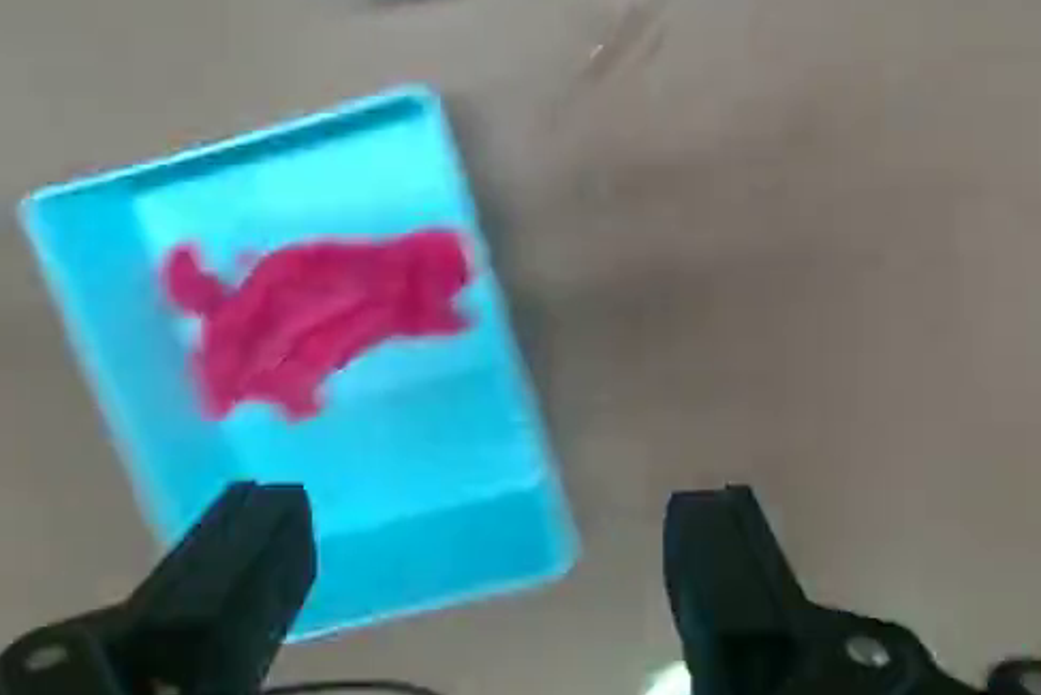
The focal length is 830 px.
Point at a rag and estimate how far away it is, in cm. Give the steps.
Location: (321, 309)
Endpoints: (199, 335), (466, 317)
Span in the image = √((466 − 199)² + (335 − 317)²) = 268 px
Actual span ≈ 18.1 cm
Depth = focal length × actual span / span in the image = 830 × 18.1 / 268 = 56.1 cm
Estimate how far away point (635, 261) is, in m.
0.585
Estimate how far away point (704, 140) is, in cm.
56.3
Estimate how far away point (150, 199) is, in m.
0.562
